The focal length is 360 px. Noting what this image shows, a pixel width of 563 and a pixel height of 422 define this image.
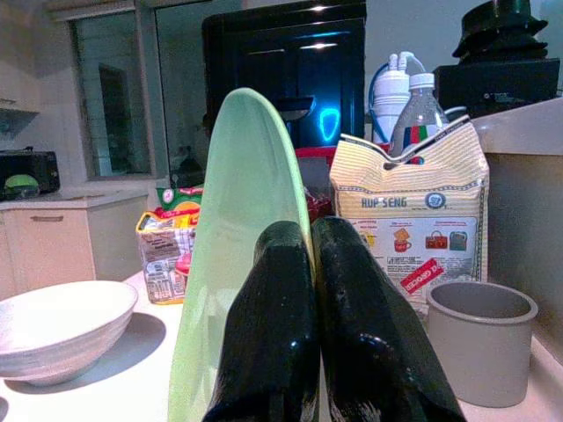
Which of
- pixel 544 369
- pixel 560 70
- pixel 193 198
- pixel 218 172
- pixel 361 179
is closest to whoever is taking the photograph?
pixel 218 172

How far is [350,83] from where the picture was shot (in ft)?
1.965

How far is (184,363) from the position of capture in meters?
0.253

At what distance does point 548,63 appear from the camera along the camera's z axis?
82.0 centimetres

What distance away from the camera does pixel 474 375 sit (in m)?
0.289

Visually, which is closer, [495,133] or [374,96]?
[495,133]

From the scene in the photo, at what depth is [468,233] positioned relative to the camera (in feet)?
1.114

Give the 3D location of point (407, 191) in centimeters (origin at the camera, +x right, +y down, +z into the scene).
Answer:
(12.7, -1.7, 35.5)

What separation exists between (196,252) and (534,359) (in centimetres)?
30.3

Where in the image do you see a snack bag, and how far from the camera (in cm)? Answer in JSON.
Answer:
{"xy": [409, 212], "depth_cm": 35.1}

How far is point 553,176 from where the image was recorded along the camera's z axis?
11.02 inches

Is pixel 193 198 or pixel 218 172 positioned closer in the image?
pixel 218 172

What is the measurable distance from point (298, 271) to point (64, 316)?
43.6 centimetres

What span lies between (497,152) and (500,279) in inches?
6.09

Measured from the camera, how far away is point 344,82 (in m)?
0.601

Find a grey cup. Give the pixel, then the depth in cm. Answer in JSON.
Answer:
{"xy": [479, 338], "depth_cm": 28.1}

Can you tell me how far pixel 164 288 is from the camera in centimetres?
51.8

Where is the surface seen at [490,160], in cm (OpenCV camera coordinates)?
(24.3, -5.6, 41.1)

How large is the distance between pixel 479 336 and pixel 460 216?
0.364 ft
